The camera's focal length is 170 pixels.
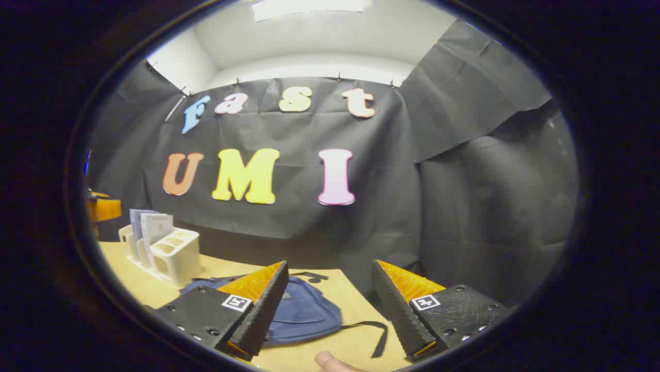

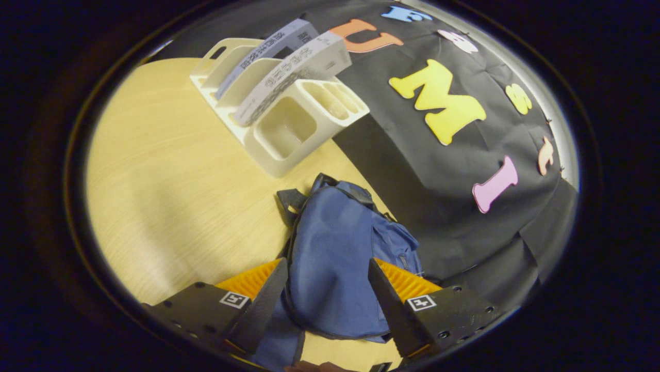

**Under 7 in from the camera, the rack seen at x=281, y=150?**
Nope.

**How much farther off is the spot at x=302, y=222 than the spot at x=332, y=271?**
1.2 in.

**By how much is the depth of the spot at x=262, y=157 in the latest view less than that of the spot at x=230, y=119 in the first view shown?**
21.7 in.

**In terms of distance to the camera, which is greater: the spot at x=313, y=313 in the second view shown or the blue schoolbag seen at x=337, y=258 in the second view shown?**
The blue schoolbag seen at x=337, y=258 in the second view shown.

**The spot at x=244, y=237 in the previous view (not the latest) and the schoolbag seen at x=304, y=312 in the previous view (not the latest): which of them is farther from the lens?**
The spot at x=244, y=237 in the previous view (not the latest).

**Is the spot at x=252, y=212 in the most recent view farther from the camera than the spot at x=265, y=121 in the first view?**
Nope.

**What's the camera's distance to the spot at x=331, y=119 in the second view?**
6.9 in.

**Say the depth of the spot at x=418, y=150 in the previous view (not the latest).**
28.6 in.

